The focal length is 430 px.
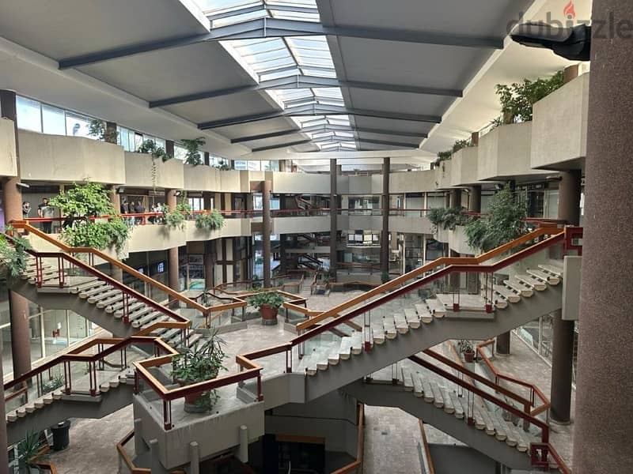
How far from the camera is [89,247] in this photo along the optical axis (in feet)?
36.5

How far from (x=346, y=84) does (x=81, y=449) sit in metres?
13.0

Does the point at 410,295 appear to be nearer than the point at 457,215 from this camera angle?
Yes

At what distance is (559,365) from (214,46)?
11.9 metres

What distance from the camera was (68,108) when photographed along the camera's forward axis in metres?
14.4

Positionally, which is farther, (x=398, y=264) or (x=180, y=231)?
(x=398, y=264)

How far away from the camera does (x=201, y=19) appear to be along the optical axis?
34.9ft

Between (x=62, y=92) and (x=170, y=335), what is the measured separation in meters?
7.94

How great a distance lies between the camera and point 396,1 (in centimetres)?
909

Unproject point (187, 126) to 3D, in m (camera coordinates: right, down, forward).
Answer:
(-5.63, -4.84, 18.67)

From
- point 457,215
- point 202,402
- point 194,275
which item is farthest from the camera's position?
point 194,275

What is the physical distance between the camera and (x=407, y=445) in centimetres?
1009

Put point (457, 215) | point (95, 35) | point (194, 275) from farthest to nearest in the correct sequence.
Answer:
point (194, 275)
point (457, 215)
point (95, 35)

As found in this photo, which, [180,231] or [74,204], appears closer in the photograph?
[74,204]

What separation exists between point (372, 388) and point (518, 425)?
2.96 meters

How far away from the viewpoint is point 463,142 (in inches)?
661

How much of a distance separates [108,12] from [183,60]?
10.5 feet

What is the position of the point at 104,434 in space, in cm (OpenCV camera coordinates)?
(-503, 469, 1020)

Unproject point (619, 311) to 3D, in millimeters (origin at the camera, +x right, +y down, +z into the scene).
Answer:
(2306, 570, 3270)

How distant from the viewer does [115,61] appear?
39.4 ft

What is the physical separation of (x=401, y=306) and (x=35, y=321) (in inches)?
493

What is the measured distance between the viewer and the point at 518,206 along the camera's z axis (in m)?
9.84

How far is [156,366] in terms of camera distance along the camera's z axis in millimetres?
8008
